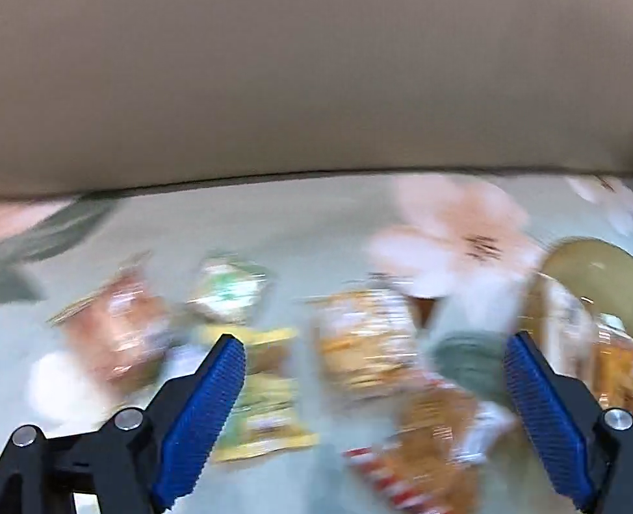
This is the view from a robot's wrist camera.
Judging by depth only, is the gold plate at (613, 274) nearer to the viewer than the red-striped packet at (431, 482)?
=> No
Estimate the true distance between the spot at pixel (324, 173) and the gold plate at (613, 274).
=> 31.1 centimeters
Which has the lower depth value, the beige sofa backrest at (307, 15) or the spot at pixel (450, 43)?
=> The beige sofa backrest at (307, 15)
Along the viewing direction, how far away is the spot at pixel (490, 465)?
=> 26.9 centimeters
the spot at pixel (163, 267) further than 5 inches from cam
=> Yes
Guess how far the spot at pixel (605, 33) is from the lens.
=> 29.7 centimeters
